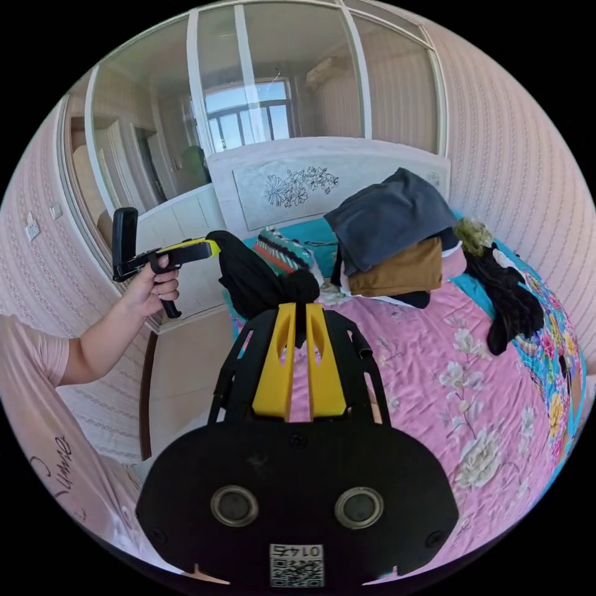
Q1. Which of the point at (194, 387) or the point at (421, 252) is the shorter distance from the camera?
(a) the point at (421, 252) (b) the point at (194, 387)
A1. a

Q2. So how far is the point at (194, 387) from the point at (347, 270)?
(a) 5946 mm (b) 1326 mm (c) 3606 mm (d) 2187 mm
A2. b

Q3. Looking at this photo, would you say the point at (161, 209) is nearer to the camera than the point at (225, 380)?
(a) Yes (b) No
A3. b

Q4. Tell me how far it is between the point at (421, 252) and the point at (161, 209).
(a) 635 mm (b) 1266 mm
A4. b

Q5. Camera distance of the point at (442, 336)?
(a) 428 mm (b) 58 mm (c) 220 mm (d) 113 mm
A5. a

